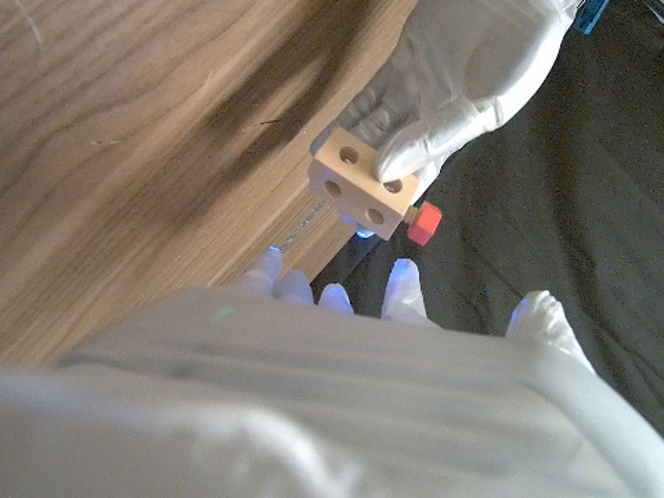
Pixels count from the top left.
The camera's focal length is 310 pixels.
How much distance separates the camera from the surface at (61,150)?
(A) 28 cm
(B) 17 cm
B
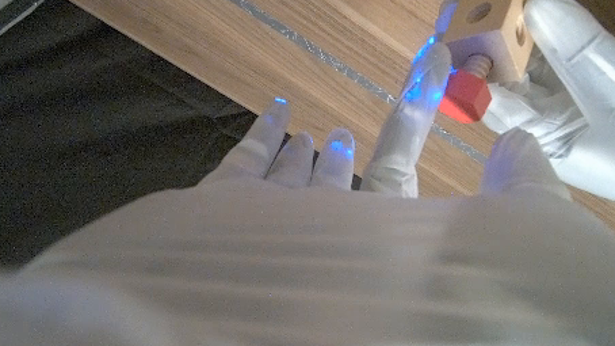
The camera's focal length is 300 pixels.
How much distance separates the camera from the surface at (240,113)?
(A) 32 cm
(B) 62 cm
B
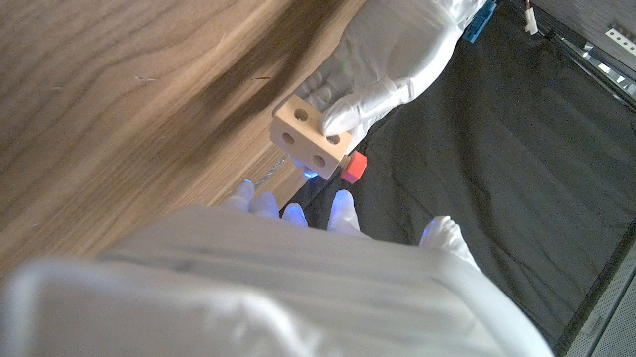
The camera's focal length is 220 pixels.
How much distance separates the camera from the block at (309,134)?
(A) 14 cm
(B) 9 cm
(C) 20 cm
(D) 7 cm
C
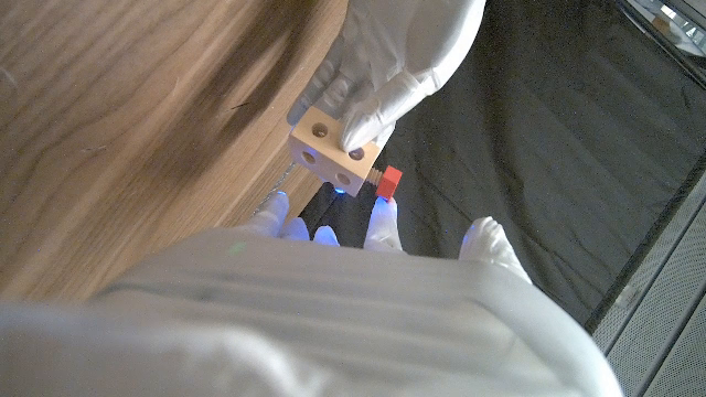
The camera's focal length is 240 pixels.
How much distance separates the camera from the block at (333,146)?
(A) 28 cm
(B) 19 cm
B
